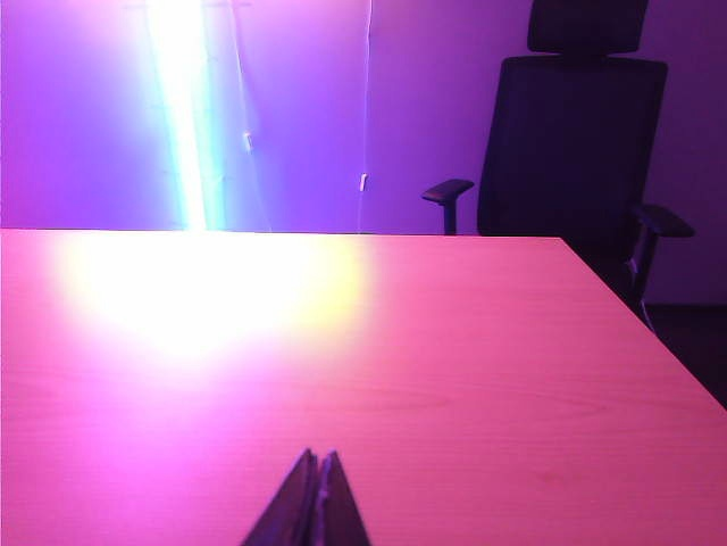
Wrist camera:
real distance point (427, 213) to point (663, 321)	113 cm.
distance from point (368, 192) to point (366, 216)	9 cm.
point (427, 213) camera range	187 cm.
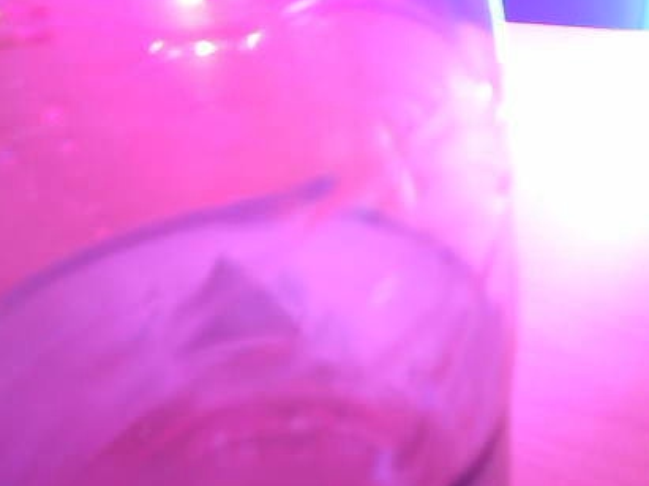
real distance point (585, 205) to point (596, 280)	6 cm.
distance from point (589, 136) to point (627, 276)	14 cm.
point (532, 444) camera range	22 cm.
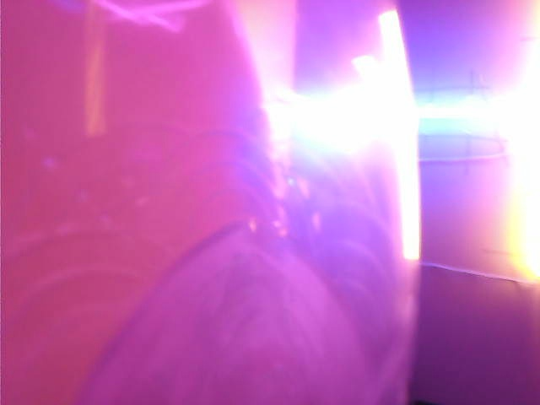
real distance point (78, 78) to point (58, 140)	5 cm.
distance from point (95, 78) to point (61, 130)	5 cm.
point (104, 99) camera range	28 cm.
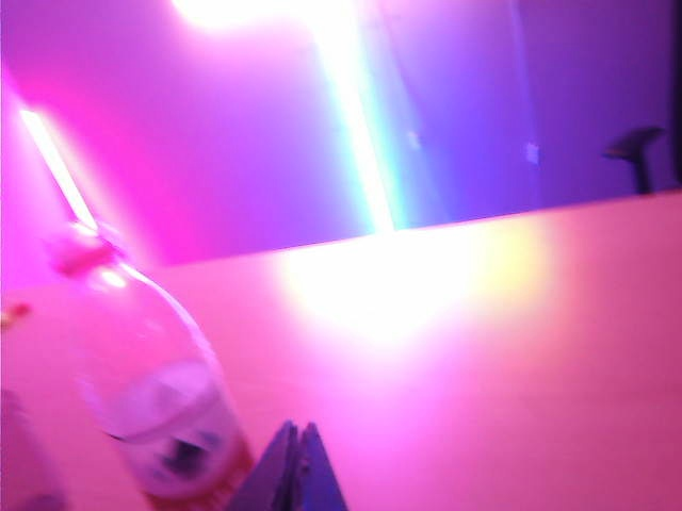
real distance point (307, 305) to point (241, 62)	151 cm.
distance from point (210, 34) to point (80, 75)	66 cm.
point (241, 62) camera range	186 cm.
